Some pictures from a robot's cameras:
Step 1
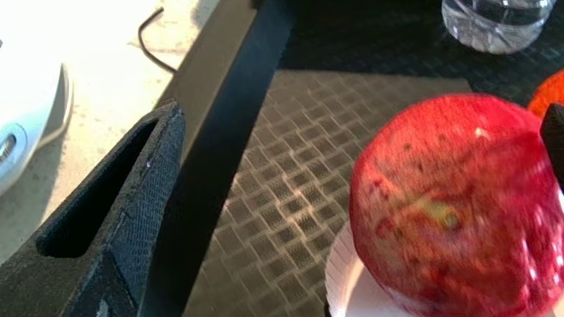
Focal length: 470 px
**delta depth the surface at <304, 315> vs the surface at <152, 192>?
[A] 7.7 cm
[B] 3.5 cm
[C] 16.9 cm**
A

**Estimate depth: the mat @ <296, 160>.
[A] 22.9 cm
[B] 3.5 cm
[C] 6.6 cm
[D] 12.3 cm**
A

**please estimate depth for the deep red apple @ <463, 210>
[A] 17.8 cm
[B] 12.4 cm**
B

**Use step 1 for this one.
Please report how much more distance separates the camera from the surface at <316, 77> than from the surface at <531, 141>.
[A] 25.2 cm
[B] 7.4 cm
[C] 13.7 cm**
C

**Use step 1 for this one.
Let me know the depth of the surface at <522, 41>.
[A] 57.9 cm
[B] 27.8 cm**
B

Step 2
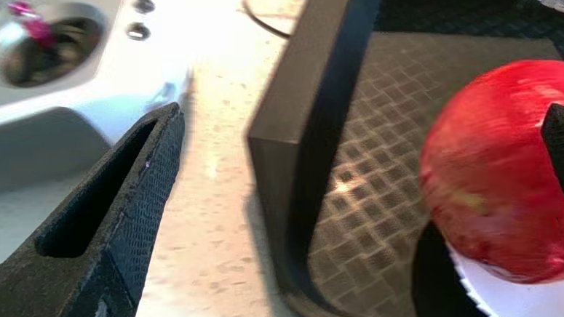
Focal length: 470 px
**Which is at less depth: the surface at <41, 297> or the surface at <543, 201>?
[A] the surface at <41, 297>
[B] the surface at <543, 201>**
A

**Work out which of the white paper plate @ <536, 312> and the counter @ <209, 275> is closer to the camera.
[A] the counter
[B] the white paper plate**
B

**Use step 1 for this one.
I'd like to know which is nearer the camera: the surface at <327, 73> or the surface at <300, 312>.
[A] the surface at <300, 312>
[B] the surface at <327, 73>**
A

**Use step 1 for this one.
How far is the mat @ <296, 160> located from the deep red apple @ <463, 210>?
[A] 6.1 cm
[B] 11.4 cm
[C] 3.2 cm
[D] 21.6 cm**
B

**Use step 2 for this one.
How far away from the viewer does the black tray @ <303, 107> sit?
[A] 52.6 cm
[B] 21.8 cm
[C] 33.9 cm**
B

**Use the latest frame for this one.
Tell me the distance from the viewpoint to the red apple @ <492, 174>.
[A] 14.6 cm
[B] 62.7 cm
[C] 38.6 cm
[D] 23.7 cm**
A

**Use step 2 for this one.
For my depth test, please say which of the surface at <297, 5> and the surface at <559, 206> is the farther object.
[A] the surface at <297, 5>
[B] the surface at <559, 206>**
A

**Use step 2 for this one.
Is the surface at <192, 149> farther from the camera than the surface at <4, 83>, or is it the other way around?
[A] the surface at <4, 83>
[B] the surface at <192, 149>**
B

